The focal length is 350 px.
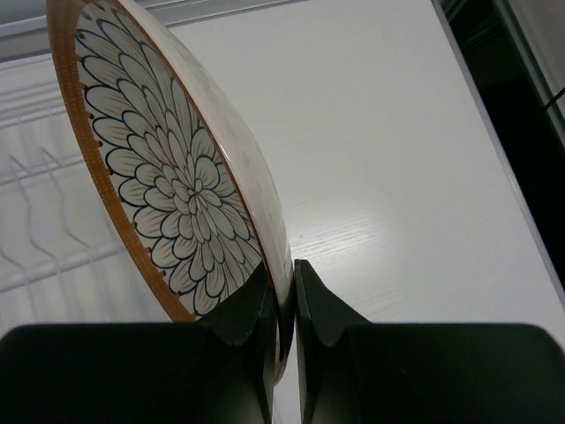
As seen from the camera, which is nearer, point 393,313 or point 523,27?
point 393,313

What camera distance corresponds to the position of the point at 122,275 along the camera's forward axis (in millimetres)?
365

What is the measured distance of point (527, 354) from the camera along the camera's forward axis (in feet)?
0.103

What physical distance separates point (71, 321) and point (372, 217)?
34.4 cm

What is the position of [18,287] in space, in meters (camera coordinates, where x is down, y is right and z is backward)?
(0.073, -0.276, -0.350)

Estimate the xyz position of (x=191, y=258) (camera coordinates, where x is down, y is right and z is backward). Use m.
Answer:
(0.029, -0.067, -0.237)

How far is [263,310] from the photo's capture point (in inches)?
3.61

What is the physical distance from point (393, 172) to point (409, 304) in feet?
0.518

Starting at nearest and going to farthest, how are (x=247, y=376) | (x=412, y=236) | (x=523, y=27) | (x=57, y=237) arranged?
(x=247, y=376) → (x=57, y=237) → (x=412, y=236) → (x=523, y=27)

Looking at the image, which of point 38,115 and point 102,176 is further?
point 38,115

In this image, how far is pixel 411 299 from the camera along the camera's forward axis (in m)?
0.402

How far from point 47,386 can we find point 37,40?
19.87 inches

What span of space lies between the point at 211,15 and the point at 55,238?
1.057 feet

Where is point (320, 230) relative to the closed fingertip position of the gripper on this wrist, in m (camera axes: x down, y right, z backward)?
(-0.005, 0.039, -0.253)

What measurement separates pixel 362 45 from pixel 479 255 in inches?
12.07

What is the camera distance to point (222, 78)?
41.9 cm

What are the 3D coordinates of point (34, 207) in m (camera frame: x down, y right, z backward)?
(-0.010, -0.270, -0.365)

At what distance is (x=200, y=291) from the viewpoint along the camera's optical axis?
23.4cm

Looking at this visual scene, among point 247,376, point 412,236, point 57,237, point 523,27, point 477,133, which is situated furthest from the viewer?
point 523,27

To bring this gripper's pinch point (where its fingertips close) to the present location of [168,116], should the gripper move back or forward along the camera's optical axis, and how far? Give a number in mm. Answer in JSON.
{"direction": "forward", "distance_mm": 31}

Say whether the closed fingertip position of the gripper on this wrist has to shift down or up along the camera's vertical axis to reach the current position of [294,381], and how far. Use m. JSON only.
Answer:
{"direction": "down", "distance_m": 0.155}

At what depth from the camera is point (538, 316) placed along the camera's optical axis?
42.0 cm

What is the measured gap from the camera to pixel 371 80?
44.5cm

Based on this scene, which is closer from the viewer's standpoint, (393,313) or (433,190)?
(393,313)

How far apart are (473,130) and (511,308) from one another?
230 millimetres

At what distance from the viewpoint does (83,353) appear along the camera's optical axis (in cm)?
3.2

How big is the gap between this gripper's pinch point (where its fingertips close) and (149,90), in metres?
0.114
